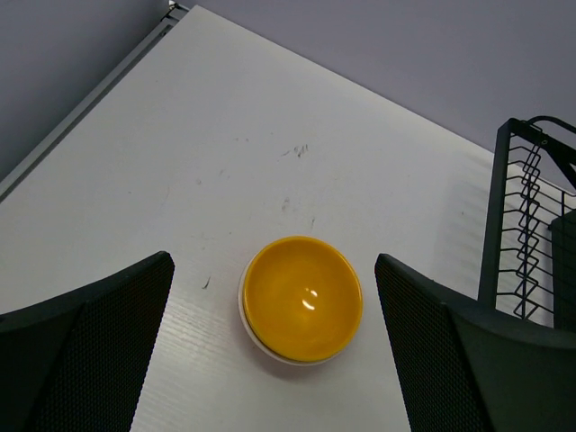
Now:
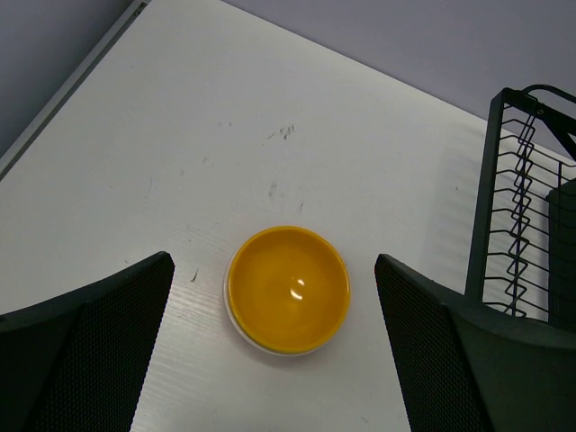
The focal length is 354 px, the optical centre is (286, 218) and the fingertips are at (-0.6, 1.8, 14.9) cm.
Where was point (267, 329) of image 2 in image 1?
[280, 338]
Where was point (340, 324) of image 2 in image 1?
[352, 335]
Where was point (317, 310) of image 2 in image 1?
[329, 320]
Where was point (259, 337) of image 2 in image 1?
[273, 345]
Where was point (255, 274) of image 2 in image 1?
[269, 282]
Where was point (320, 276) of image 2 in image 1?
[333, 287]
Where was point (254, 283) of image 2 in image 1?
[267, 292]
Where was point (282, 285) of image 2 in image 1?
[294, 295]
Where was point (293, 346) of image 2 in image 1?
[306, 355]
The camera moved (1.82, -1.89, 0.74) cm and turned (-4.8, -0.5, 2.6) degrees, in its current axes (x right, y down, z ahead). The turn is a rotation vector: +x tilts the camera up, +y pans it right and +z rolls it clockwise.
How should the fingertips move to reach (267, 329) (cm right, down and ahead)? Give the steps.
Same point in image 1: (280, 338)
Lens distortion: small
Without the rotation = (280, 338) rotated by (4.8, 0.5, -2.6) degrees = (288, 306)
Parallax in y = 306 - 329 = -23 px
Pixels from centre = 306 - 218 = 88 px
Depth = (focal length · move down - pixels from centre · move ahead) / parallax = (354 · (-1.89) - 88 · 0.74) / (-23) = (-669.06 - 65.12) / (-23) = -734.18 / (-23) = 31.9 cm
Right of the camera = (x - centre x) · depth / focal length = (267 - 286) · 31.9 / 354 = -1.7 cm
Down from the camera = (y - centre y) · depth / focal length = (329 - 218) · 31.9 / 354 = 10.0 cm
Offset = (right, down, depth) - fingertips = (-1.7, 10.0, 31.9) - (-0.6, 1.8, 14.9) = (-1.1, 8.2, 17.0) cm
Between the fingers? no
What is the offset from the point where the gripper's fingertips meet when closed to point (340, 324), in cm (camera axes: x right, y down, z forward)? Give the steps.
Same point in image 1: (352, 335)
Lens distortion: small
Without the rotation = (352, 335) rotated by (4.8, 0.5, -2.6) degrees = (358, 300)
Parallax in y = 300 - 324 = -24 px
Pixels from centre = 300 - 218 = 82 px
Depth = (focal length · move down - pixels from centre · move ahead) / parallax = (354 · (-1.89) - 82 · 0.74) / (-24) = (-669.06 - 60.68) / (-24) = -729.74 / (-24) = 30.4 cm
Right of the camera = (x - centre x) · depth / focal length = (340 - 286) · 30.4 / 354 = 4.6 cm
Down from the camera = (y - centre y) · depth / focal length = (324 - 218) · 30.4 / 354 = 9.1 cm
Offset = (right, down, depth) - fingertips = (4.6, 9.1, 30.4) - (-0.6, 1.8, 14.9) = (5.2, 7.3, 15.5) cm
Between the fingers? no
